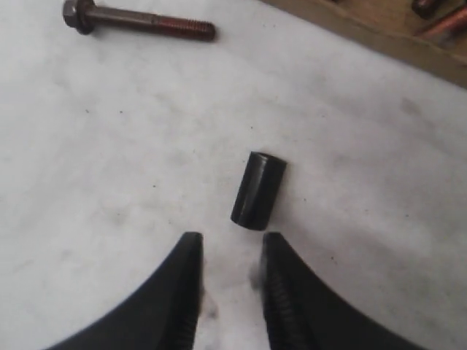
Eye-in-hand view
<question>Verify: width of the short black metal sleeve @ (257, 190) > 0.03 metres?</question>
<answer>No.</answer>
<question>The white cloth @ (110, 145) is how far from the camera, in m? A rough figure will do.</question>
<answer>0.19 metres.</answer>
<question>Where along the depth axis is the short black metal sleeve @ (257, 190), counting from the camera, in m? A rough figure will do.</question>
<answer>0.16 metres.</answer>
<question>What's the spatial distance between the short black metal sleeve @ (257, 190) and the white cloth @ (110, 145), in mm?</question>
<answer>83 millimetres.</answer>
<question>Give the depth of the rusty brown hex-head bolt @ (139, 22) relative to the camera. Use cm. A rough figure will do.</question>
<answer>18 centimetres.</answer>
